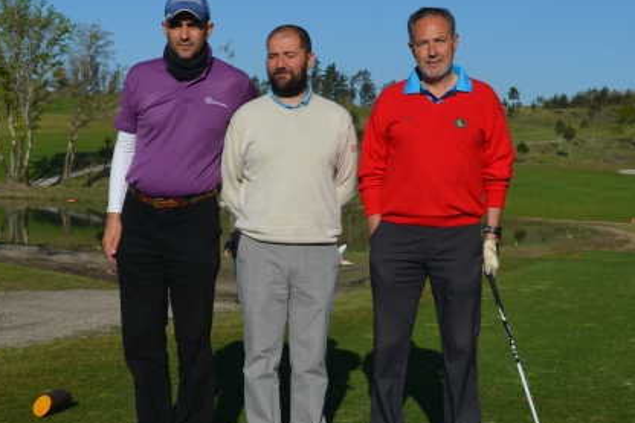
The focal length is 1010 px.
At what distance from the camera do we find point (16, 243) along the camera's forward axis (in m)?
33.9

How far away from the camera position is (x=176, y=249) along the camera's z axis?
5.87 meters

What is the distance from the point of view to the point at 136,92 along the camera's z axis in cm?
589

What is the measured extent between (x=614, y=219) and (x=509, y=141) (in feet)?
197

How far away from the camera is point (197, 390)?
5997 millimetres

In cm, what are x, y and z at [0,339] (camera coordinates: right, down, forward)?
(-405, 164, 1275)

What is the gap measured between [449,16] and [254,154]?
136 centimetres

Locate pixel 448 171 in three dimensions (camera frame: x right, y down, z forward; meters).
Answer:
(0.72, -0.22, 5.59)

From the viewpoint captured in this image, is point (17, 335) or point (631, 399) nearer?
point (631, 399)

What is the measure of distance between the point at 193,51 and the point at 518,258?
2468 cm

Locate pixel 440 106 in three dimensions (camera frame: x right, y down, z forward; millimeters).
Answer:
(684, -587, 5630)

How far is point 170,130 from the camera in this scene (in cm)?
583

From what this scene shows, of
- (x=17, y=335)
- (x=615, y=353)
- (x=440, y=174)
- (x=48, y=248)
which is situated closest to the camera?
(x=440, y=174)

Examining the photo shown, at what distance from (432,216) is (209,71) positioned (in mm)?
1556

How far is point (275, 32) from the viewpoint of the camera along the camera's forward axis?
5.55m

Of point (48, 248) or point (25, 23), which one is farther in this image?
point (25, 23)

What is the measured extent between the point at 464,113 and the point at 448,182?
1.29 feet

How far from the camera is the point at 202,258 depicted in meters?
5.87

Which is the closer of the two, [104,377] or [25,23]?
[104,377]

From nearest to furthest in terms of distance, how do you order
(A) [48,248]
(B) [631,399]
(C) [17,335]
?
(B) [631,399] → (C) [17,335] → (A) [48,248]

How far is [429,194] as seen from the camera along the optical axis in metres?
5.59

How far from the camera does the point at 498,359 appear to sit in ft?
31.2

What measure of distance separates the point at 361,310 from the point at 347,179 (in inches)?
376
